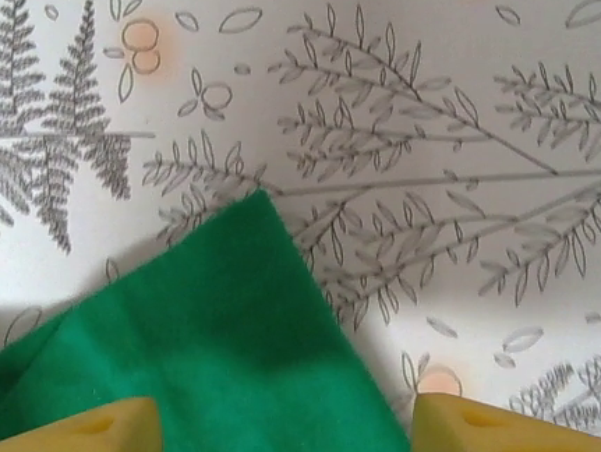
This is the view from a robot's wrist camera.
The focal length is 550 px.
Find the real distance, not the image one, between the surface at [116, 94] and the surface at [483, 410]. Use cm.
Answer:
10.4 cm
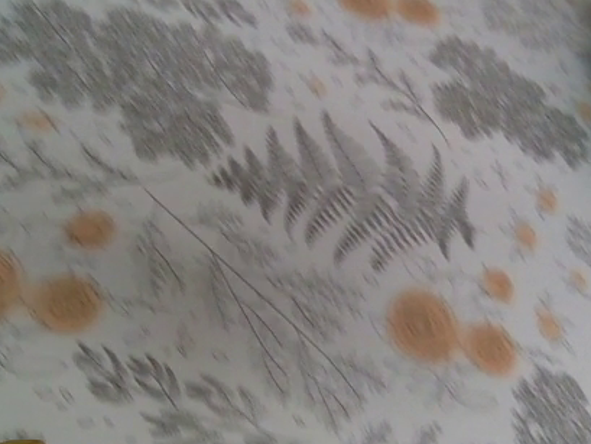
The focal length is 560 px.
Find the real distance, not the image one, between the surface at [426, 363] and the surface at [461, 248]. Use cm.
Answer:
7.6 cm
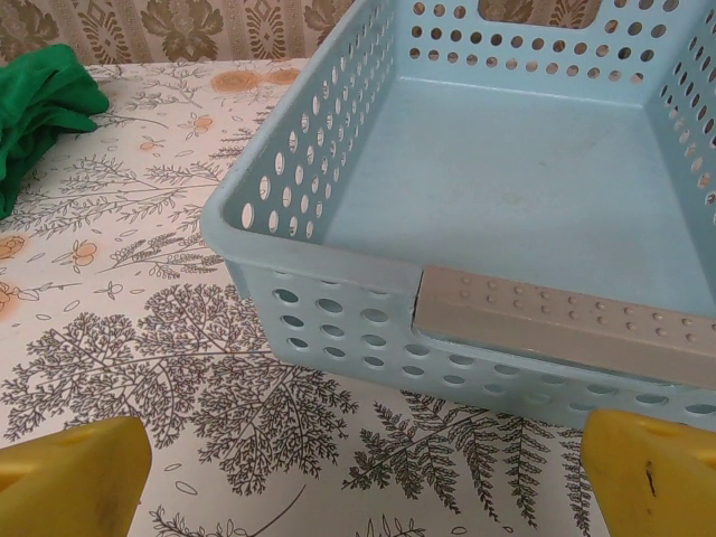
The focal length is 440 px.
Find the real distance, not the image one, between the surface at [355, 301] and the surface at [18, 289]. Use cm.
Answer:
18.4 cm
